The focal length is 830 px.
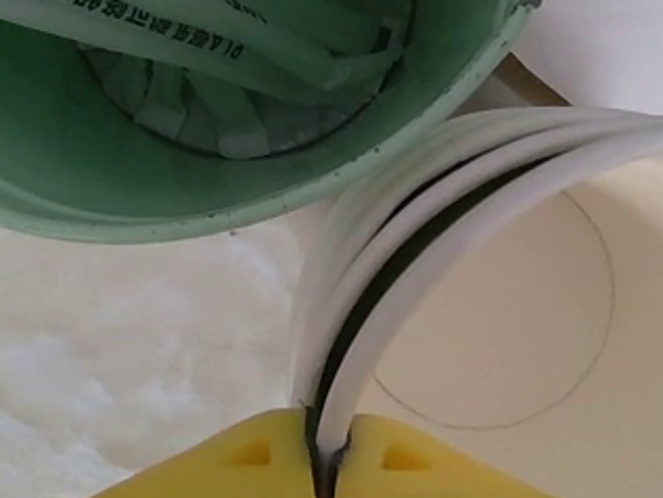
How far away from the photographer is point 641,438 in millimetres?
161

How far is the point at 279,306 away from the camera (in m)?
0.263

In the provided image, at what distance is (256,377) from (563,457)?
117 mm

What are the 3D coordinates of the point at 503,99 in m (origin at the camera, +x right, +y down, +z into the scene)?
(0.051, -0.044, 0.241)

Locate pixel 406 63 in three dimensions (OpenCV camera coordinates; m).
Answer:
(0.021, -0.052, 0.227)

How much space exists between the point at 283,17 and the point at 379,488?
0.456ft

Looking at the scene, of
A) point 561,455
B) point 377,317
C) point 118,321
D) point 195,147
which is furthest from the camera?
point 118,321

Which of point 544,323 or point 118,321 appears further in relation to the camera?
point 118,321

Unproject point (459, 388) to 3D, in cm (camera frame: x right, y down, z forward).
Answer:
(2.9, 3.1, 18.9)

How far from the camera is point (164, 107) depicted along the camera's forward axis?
0.777ft

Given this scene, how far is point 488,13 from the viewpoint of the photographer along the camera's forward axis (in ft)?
0.369

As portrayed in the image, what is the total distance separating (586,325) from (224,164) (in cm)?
11.2

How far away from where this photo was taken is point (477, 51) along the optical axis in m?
0.102

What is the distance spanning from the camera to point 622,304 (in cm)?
17.3

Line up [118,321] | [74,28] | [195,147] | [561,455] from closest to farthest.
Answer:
1. [74,28]
2. [561,455]
3. [195,147]
4. [118,321]

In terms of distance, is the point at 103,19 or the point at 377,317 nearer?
the point at 377,317

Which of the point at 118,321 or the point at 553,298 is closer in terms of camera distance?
the point at 553,298

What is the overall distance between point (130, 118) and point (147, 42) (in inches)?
2.90

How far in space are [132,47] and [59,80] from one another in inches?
1.77

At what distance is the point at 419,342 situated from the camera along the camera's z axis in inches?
7.40

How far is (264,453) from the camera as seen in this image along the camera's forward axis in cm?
8.5

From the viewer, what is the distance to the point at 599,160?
0.082 metres

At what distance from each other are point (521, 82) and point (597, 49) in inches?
0.92
